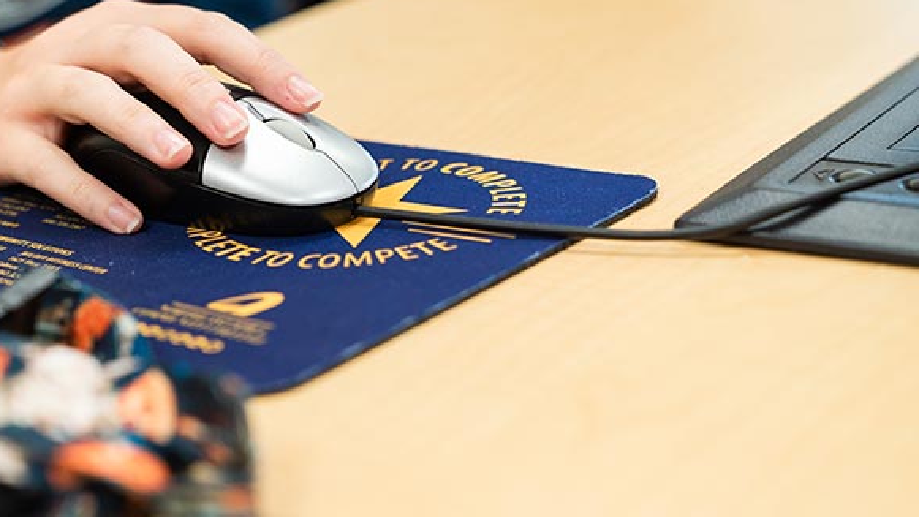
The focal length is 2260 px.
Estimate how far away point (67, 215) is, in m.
0.763
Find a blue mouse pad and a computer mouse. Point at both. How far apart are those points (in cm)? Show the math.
Blue mouse pad: pixel (252, 275), depth ≈ 69.1 cm
Computer mouse: pixel (241, 174), depth ≈ 71.8 cm
Offset across the image ≈ 3.2 cm
Depth offset = 71.8 − 69.1 = 2.7 cm
Straight-line distance = √(offset across the image² + depth offset²) = √(3.2² + 2.7²) = 4.2 cm
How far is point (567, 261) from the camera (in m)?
0.697
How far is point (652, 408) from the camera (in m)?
0.610
